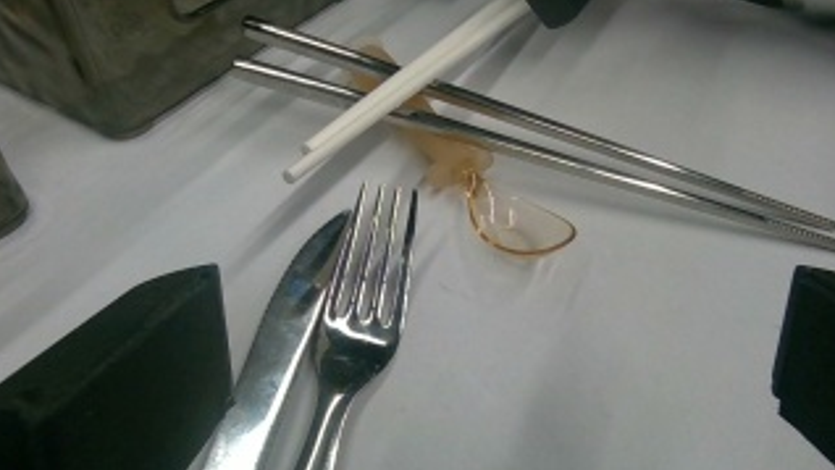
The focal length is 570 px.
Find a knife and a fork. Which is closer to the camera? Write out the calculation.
Knife: at (242, 447), depth ≈ 13.4 cm
Fork: at (366, 295), depth ≈ 16.9 cm
Comparison: 13.4 < 16.9
Closer: knife
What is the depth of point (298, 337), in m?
0.157
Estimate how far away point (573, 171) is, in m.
0.212
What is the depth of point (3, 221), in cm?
17.0
